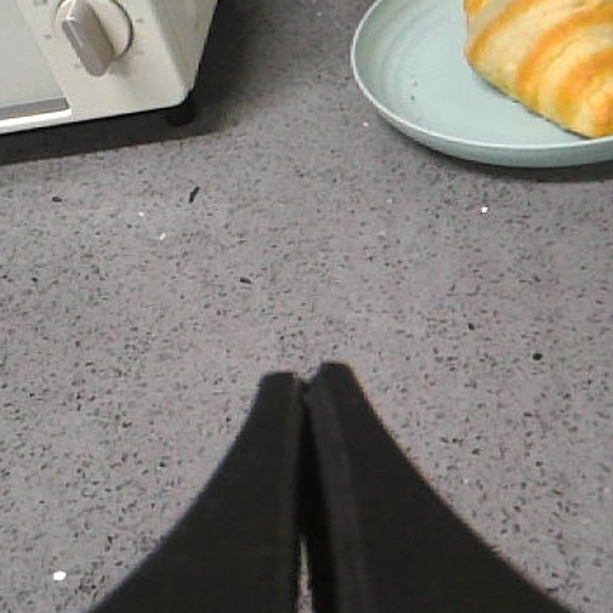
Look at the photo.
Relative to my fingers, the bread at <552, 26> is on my right.
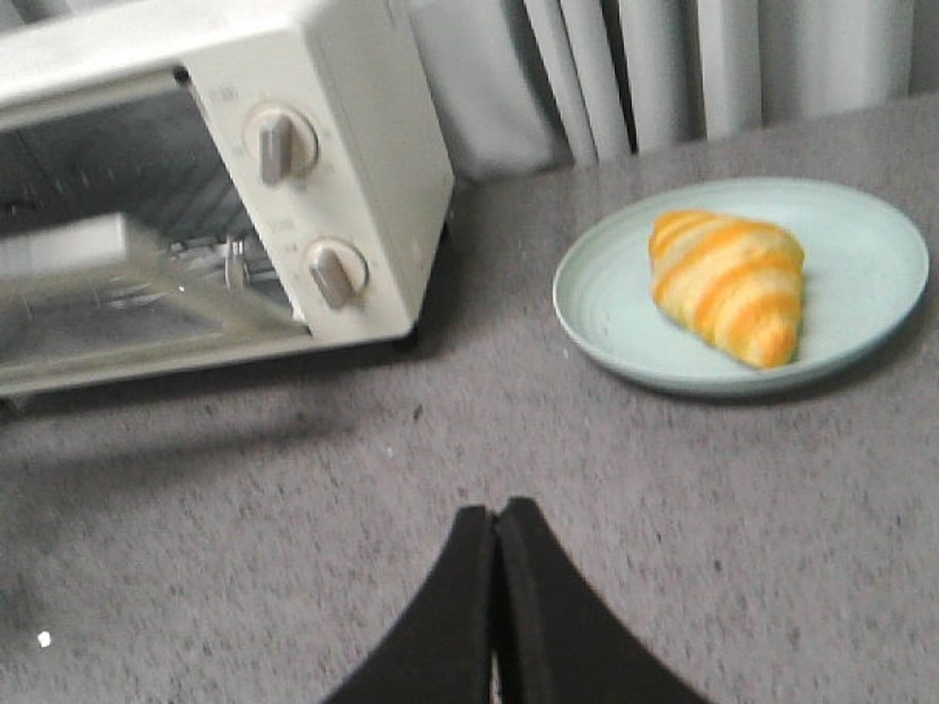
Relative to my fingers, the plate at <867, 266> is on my right.
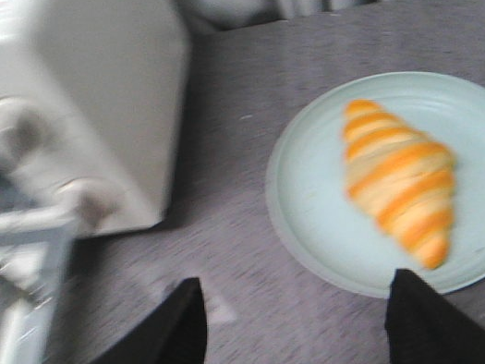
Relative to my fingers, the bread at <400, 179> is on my right.
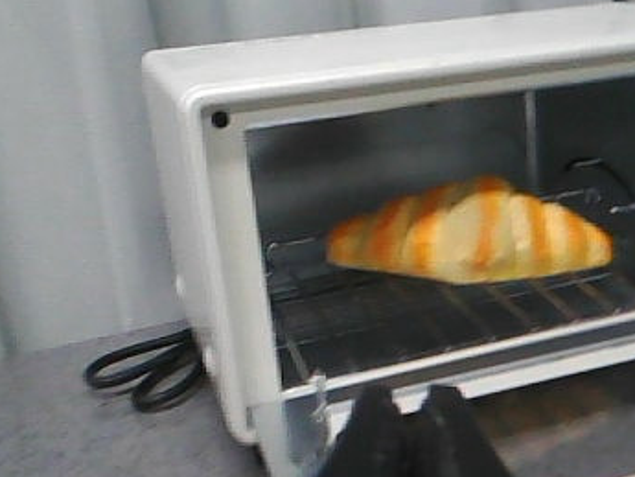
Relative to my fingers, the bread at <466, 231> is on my right.
